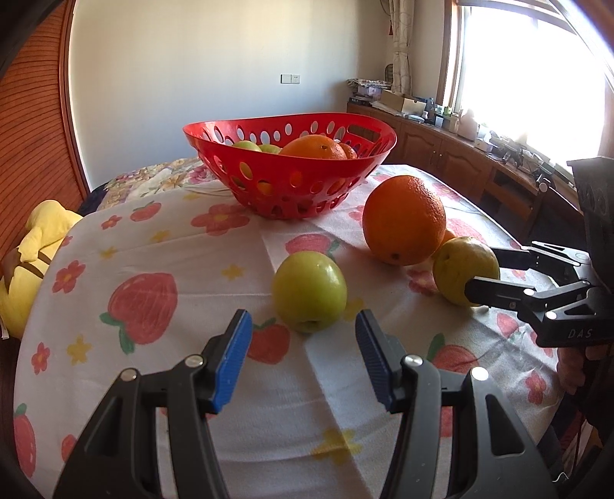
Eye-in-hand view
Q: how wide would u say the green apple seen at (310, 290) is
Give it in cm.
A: Best guess: 4.7 cm.
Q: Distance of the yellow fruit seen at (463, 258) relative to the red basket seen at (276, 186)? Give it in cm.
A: It's about 16.5 cm.
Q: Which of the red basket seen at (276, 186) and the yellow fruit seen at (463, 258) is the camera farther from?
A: The red basket sits farther back.
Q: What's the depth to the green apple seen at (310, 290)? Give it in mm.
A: Maybe 136 mm.
